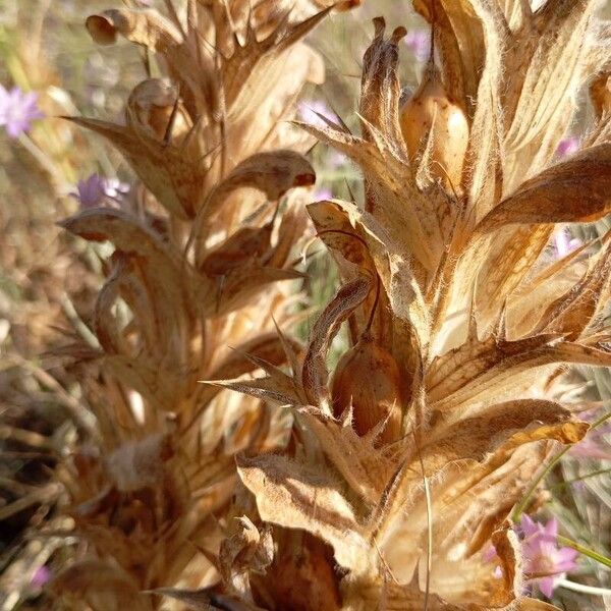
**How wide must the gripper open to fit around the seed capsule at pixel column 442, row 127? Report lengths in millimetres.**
For the seed capsule at pixel column 442, row 127, the width is 11 mm.

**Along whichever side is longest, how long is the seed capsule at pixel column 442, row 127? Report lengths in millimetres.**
End to end, the seed capsule at pixel column 442, row 127 spans about 20 mm.

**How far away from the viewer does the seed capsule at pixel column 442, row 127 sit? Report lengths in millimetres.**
By my estimate, the seed capsule at pixel column 442, row 127 is 206 mm from the camera.

